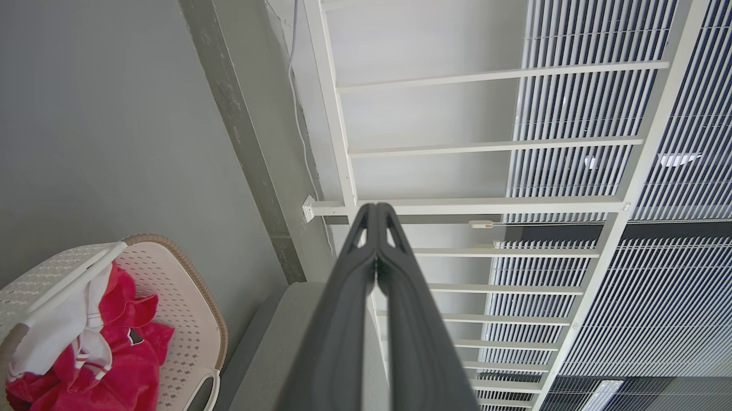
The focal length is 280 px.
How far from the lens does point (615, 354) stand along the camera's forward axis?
4.017 ft

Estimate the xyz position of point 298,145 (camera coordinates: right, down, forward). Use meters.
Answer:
(-0.218, -0.168, 0.925)

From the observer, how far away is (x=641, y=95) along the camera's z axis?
2.167ft

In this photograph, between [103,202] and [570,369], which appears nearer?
[103,202]

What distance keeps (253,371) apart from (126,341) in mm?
259

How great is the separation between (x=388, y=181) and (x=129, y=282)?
86.9 centimetres

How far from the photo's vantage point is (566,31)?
0.637 m

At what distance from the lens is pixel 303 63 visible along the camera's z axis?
0.915 m

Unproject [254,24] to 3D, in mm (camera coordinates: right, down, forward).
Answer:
(-275, -430, 686)

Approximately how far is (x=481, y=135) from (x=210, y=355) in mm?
973

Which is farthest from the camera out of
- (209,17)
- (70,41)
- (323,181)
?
(323,181)

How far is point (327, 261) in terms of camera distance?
1.182 m

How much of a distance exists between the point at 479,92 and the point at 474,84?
0.105 ft

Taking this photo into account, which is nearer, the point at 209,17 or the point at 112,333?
the point at 112,333

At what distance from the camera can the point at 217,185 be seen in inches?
25.65

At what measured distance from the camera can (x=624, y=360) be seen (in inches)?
48.73

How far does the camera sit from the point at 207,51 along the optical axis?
0.588 metres

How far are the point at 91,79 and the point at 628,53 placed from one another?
1.066 meters

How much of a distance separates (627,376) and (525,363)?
587mm

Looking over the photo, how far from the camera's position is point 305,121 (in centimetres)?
98.9

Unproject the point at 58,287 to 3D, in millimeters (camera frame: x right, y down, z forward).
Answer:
(-292, 87, 249)

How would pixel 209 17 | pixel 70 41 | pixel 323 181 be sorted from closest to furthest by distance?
pixel 70 41
pixel 209 17
pixel 323 181

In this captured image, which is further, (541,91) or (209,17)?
(541,91)
